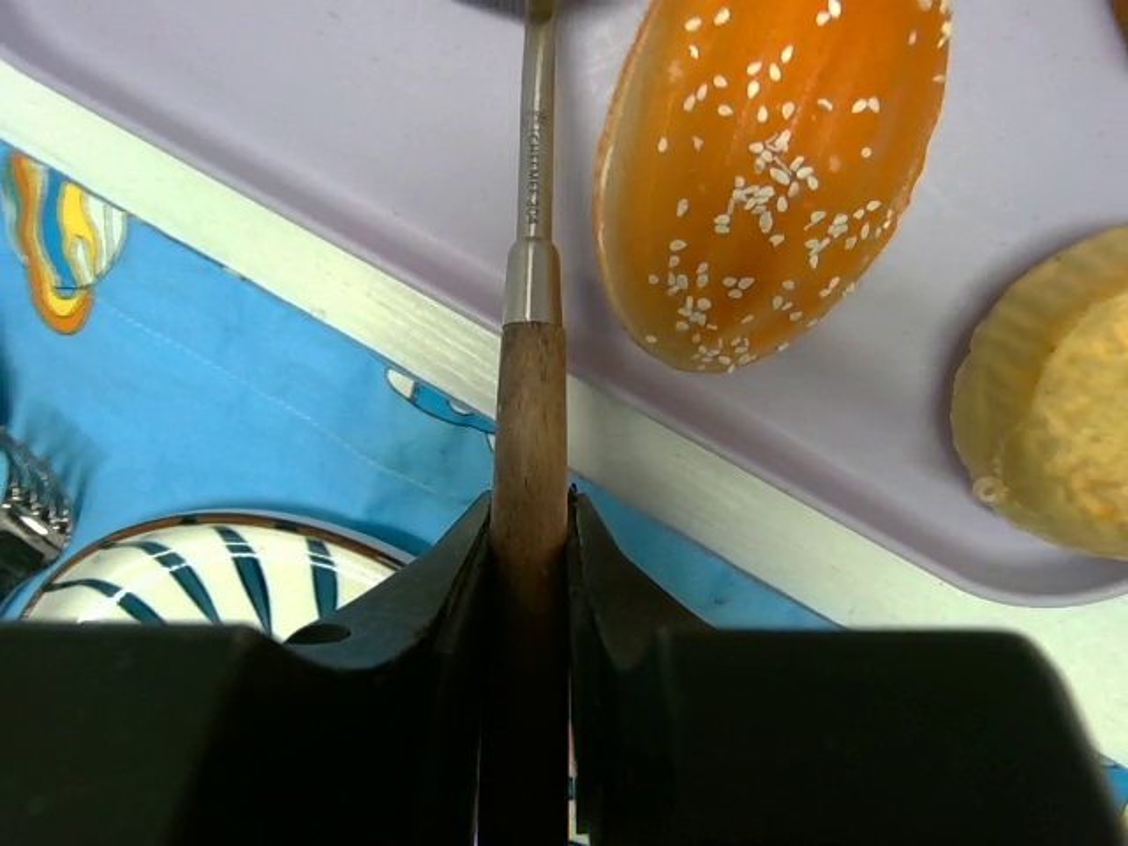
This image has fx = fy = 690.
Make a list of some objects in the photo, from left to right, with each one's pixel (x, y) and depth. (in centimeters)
- metal fork: [36, 510]; 20.4 cm
- striped plate: [277, 577]; 18.9 cm
- purple tray: [385, 129]; 15.4 cm
- sesame seed bun: [755, 159]; 10.1 cm
- yellow round pastry: [1040, 406]; 11.6 cm

